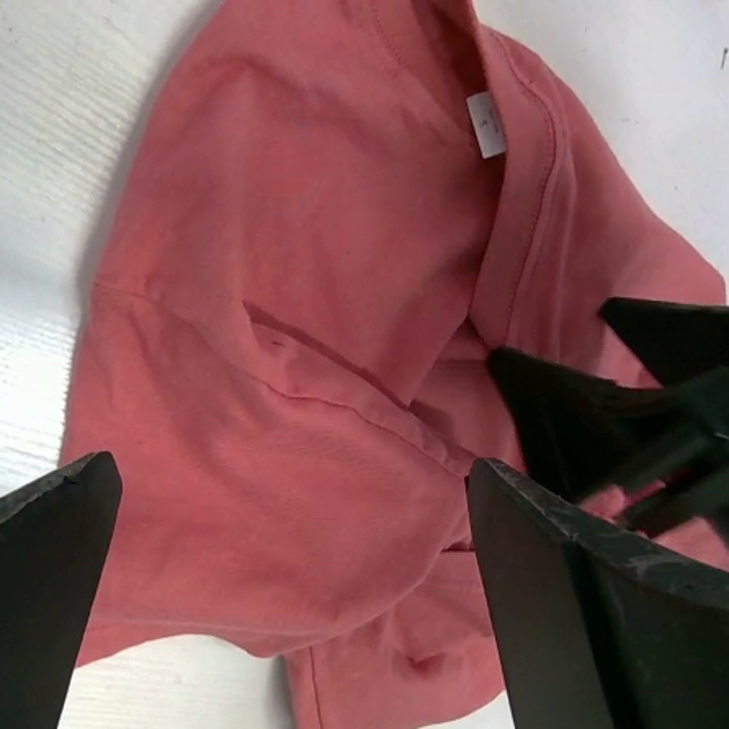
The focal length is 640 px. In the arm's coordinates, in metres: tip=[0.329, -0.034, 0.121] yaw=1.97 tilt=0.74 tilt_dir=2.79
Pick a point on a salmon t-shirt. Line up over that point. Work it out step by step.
Salmon t-shirt: at (322, 254)
Going straight down, the gripper lands at: (156, 364)
Gap right in the picture ≈ 0.072 m
Gap up in the picture ≈ 0.032 m
Picture right, in the arm's axes = (cos(yaw), sin(yaw)) = (cos(1.97), sin(1.97)) = (-0.389, 0.921)
Picture up, in the arm's axes = (-sin(yaw), cos(yaw)) = (-0.921, -0.389)
Move = gap right × picture right + gap up × picture up = 0.072 × (-0.389, 0.921) + 0.032 × (-0.921, -0.389) = (-0.057, 0.054) m
New position = tip + move = (0.329, -0.034) + (-0.057, 0.054) = (0.272, 0.020) m
Distance to move = √((-0.057)² + 0.054²) = 0.079 m
Lined up before moving (within 0.02 m)? 0.079 ≥ 0.02, so no
